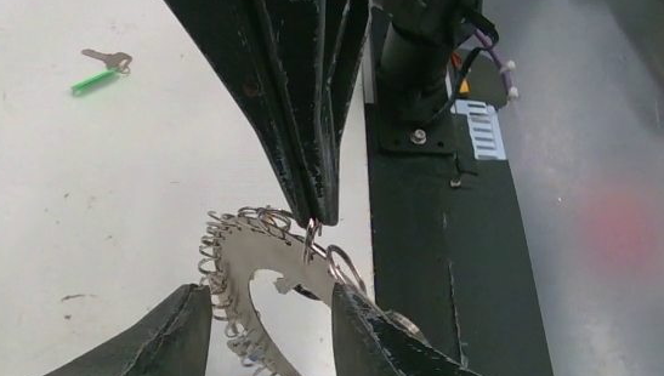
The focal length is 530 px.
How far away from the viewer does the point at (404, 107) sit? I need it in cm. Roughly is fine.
51 cm, roughly.

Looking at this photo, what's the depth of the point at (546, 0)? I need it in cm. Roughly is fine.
Around 63 cm.

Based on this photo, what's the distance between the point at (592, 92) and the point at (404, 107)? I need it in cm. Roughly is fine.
Roughly 20 cm.

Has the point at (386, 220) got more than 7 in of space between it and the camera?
Yes.

